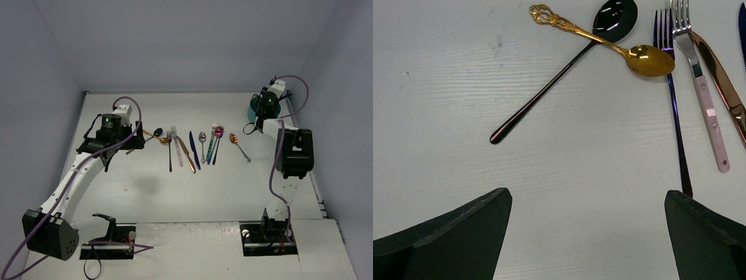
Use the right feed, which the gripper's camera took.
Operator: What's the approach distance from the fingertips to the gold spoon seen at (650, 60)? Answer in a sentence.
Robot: Looking down the gripper's axis, the fingertips are behind the gold spoon seen at (650, 60) by 19.9 centimetres.
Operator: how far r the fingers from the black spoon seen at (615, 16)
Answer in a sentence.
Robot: The distance from the fingertips to the black spoon seen at (615, 16) is 22.6 centimetres.
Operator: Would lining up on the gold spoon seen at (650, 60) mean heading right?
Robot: yes
